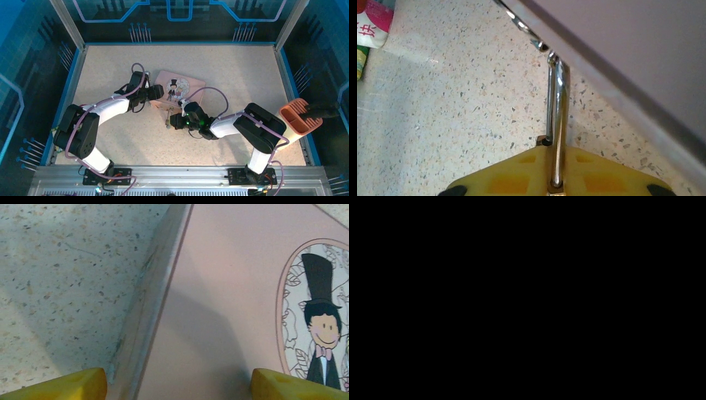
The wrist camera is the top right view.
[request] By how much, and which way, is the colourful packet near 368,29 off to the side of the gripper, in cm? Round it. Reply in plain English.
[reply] Seen from the wrist camera, the colourful packet near 368,29 is offset from the fingertips by 25cm left.
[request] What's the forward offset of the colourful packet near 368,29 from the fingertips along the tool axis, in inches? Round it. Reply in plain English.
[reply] Projected onto the approach axis, the distance from the fingertips to the colourful packet near 368,29 comes to 10in.
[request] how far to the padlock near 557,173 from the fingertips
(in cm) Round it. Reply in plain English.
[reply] Measured from the fingertips, the padlock near 557,173 is 1cm away.
